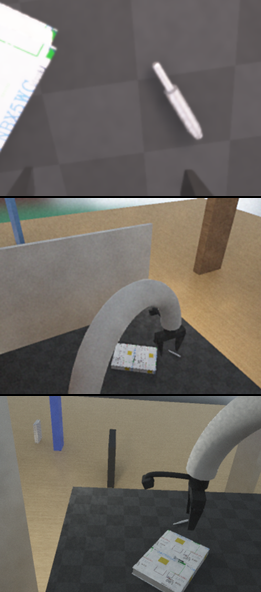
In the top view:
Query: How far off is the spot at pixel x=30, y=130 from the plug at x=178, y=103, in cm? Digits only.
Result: 8.1
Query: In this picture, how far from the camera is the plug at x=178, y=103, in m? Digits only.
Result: 0.179
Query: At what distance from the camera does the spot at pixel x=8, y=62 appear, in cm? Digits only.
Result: 13.5
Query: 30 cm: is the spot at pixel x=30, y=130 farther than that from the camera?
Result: Nope
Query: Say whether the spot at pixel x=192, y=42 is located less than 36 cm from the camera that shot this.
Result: Yep
